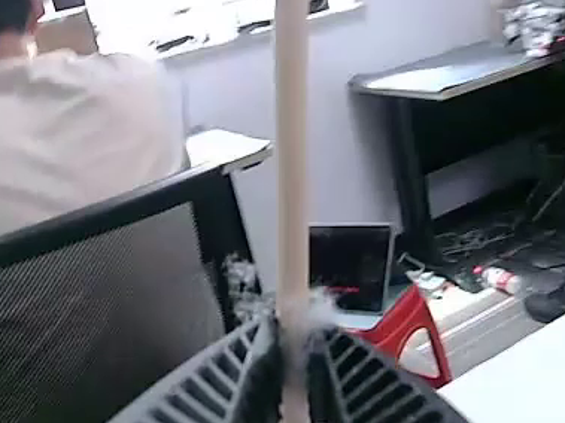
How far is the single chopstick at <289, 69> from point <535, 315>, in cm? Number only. 199.9
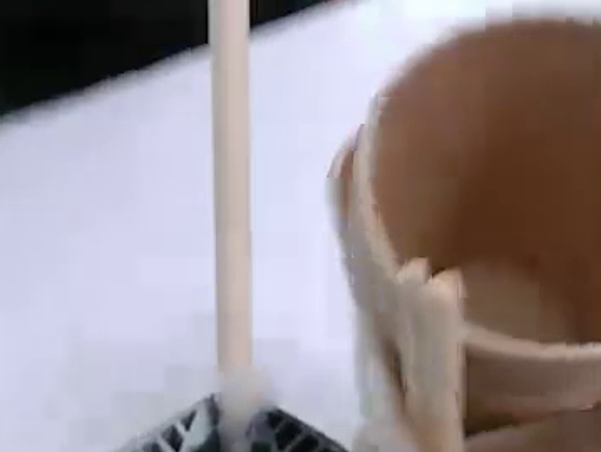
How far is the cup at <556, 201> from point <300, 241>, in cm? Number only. 17.7
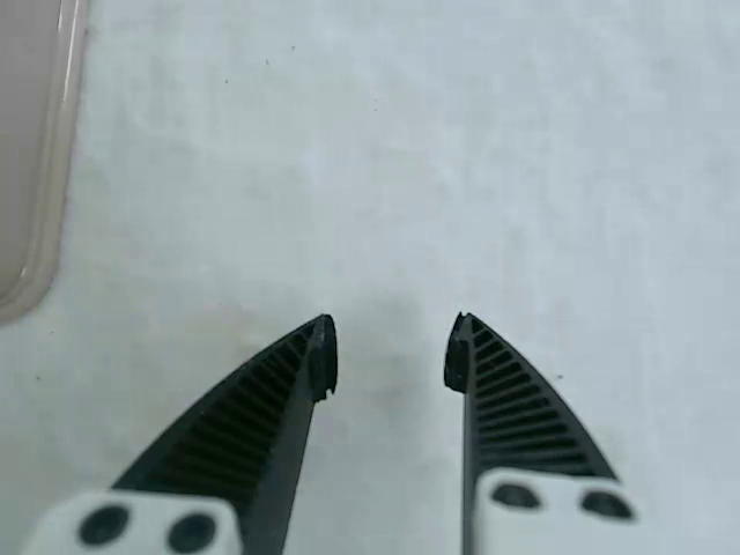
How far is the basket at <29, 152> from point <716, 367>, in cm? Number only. 28.5
